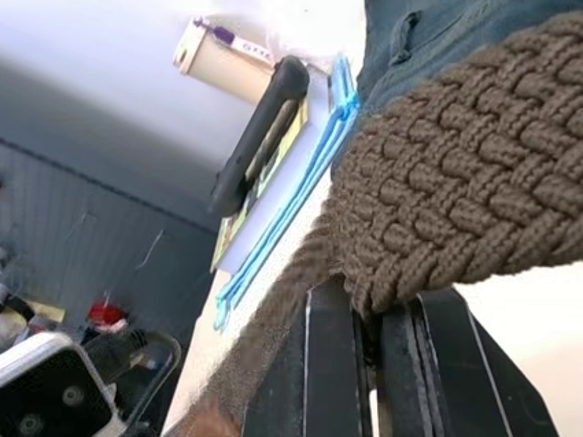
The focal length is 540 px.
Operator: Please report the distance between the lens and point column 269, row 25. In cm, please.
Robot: It's about 84.5 cm away.
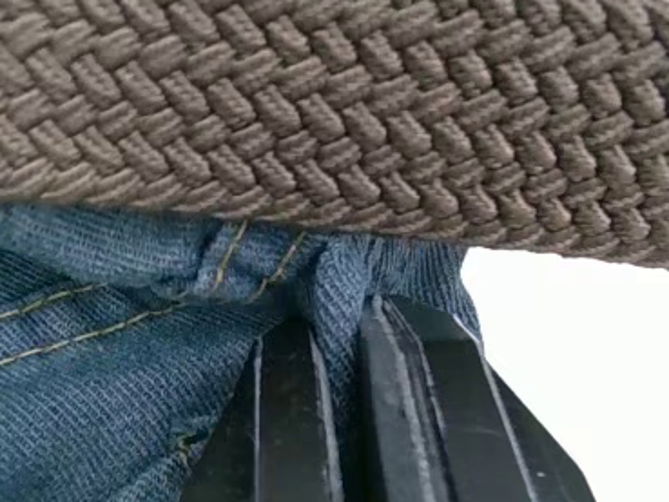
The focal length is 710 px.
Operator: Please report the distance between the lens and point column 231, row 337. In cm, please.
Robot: It's about 9.3 cm away.
